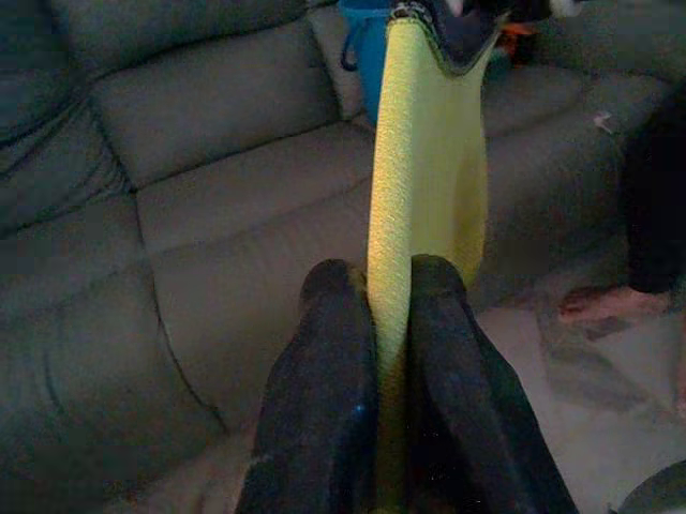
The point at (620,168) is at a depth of 879 mm.
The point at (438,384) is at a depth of 60 mm.
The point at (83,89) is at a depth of 892 mm.
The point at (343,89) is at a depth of 1045 mm.
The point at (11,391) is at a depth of 540 mm.
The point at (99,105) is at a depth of 903 mm.
